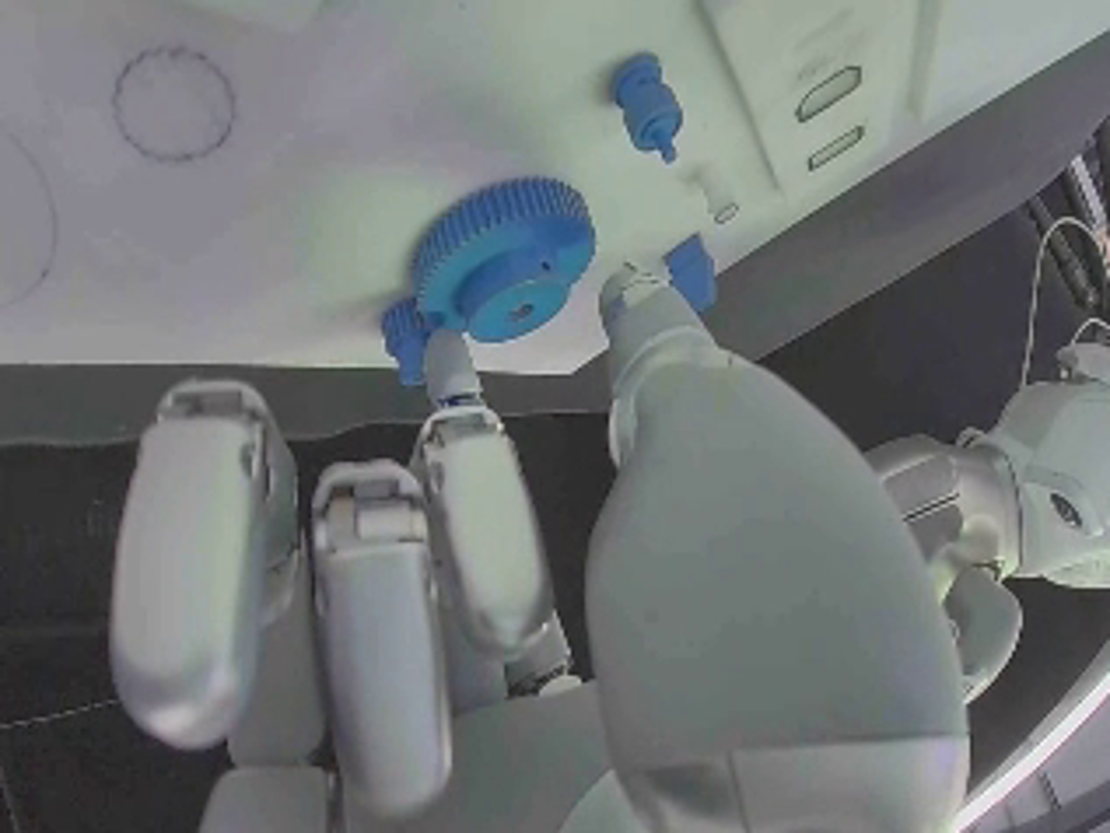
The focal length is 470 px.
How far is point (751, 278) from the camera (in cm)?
30.5
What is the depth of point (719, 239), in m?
0.23
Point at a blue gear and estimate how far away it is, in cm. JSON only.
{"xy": [498, 264], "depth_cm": 13.6}
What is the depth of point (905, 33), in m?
0.11
